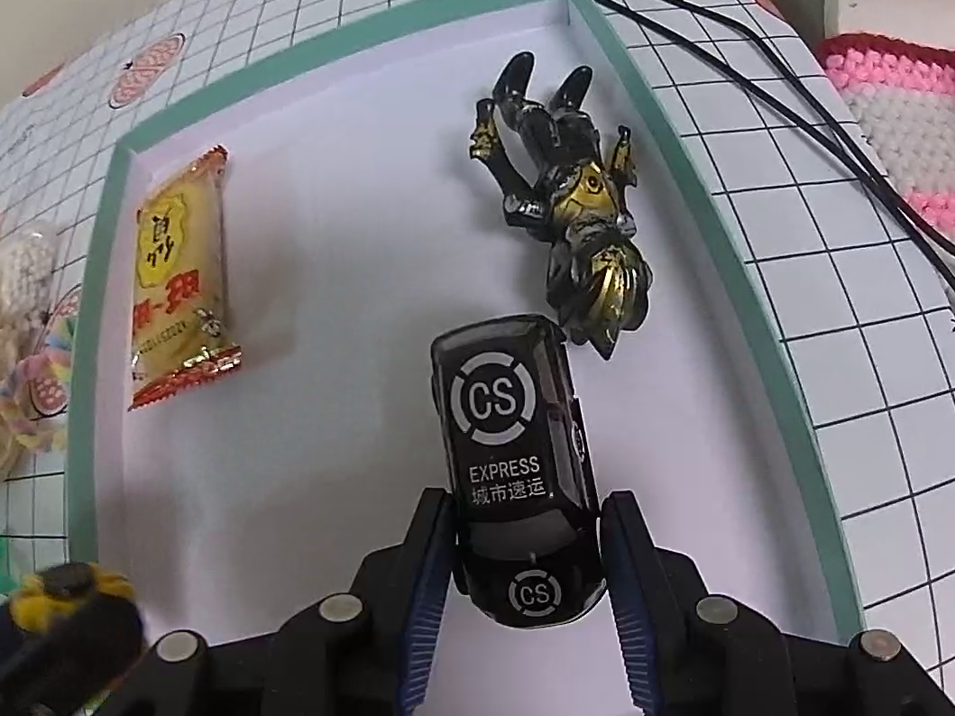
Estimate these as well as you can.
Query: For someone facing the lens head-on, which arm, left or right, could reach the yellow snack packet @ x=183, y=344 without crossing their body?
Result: right
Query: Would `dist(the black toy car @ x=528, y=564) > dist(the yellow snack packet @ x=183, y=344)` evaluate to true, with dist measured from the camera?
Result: no
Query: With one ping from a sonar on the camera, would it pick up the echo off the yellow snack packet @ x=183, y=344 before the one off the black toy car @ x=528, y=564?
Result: no
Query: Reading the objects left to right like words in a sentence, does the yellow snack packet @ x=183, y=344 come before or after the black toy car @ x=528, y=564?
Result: before
